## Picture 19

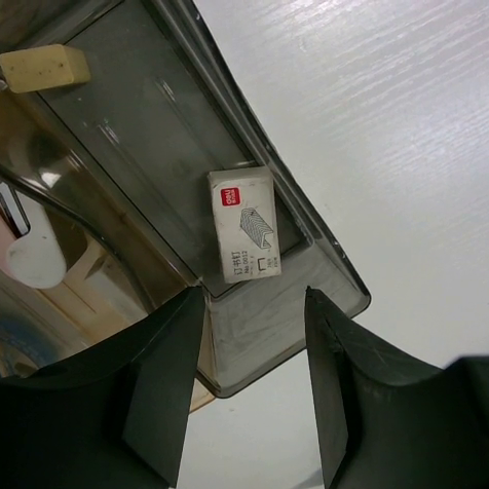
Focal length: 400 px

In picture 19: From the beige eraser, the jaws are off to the right as seen in the photo.
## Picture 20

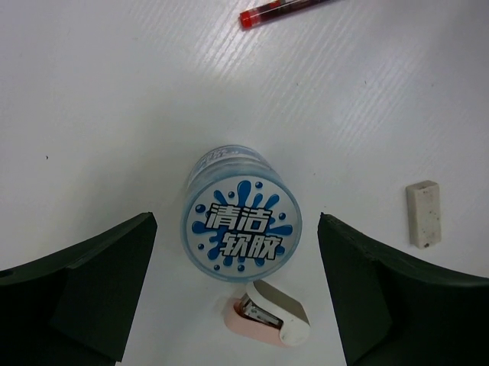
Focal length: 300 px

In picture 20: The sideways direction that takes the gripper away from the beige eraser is left.
